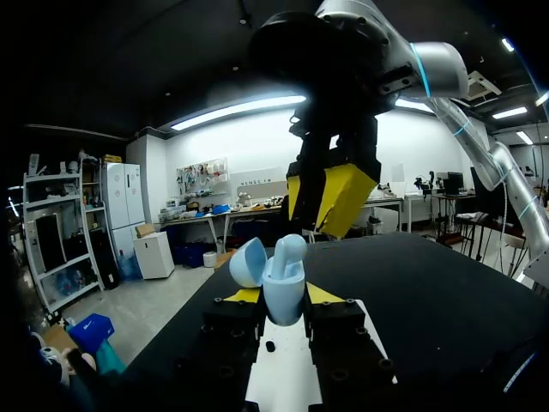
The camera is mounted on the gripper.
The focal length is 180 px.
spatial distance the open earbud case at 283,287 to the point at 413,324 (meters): 0.24
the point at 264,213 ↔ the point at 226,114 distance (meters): 1.86
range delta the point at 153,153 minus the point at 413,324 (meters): 2.56
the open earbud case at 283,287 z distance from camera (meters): 0.09
